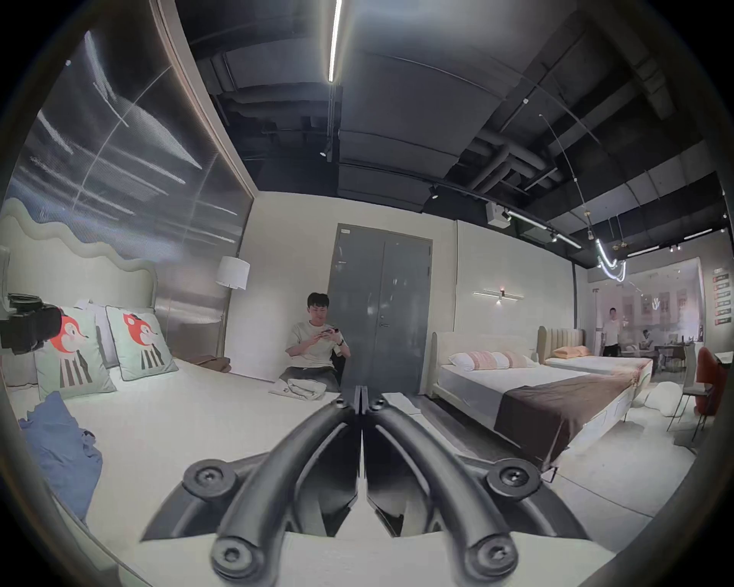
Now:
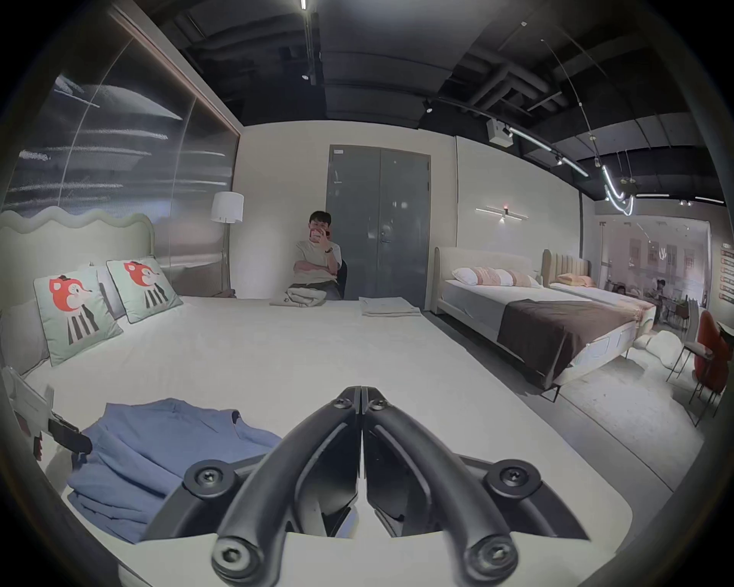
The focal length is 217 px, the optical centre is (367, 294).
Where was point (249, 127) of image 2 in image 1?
[264, 192]
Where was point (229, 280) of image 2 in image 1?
[224, 346]
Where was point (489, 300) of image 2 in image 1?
[486, 388]
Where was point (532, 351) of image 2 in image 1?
[529, 438]
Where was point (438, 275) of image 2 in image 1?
[434, 360]
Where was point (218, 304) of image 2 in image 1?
[214, 377]
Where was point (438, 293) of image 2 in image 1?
[434, 378]
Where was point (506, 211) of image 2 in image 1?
[502, 293]
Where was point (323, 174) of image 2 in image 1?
[329, 253]
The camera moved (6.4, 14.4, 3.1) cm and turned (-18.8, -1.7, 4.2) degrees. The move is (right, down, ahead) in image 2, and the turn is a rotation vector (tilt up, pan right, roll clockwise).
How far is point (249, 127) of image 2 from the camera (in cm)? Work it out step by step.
In image 1: (264, 192)
Lens distortion: too large to triangulate
Depth ≈ 229.2 cm
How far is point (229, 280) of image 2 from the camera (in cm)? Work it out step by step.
In image 1: (224, 346)
Lens distortion: too large to triangulate
Depth ≈ 262.9 cm
